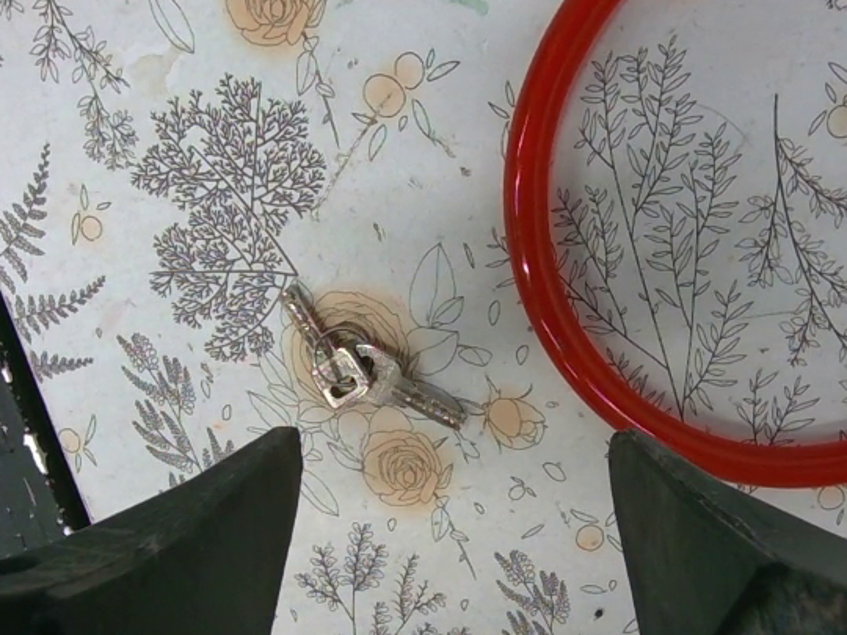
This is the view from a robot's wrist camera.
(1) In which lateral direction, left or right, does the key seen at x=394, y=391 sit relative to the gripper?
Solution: Left, I think.
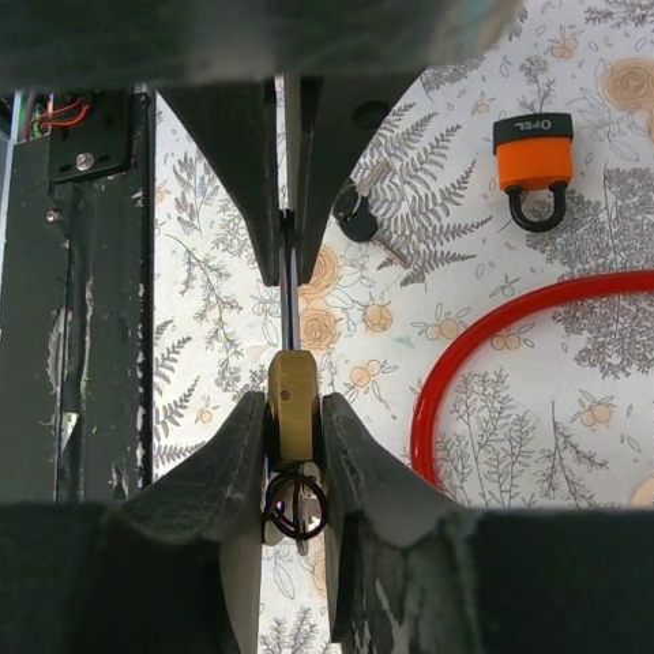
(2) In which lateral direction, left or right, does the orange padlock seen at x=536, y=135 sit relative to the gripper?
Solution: Right, I think.
